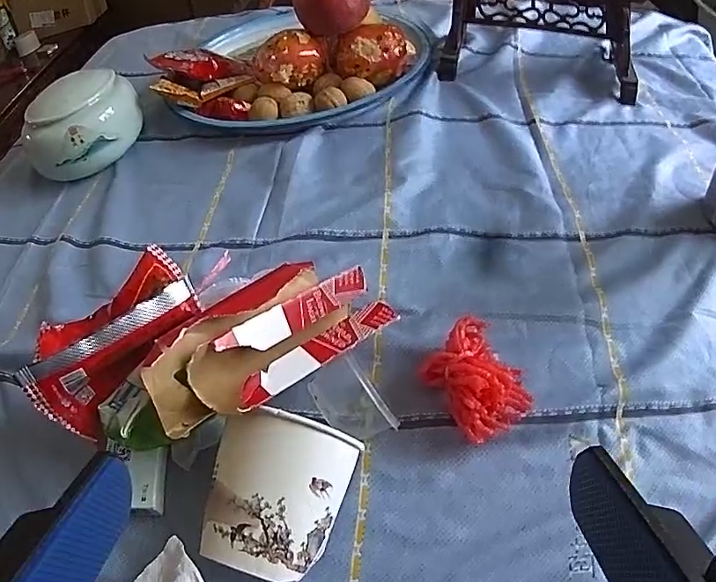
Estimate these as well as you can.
Question: Where along the depth axis is the surface at [503, 450], counting from the camera in cm? No need to be exact.
Answer: 30 cm

Question: please estimate depth for the surface at [421, 472]
(in cm) No need to be exact.
Answer: 29 cm

Question: Depth estimate for the surface at [501, 303], please. (in cm) No need to be exact.
Answer: 36 cm

Question: Next: the surface at [714, 42] or the surface at [467, 435], which is closer to the camera?
Answer: the surface at [467, 435]

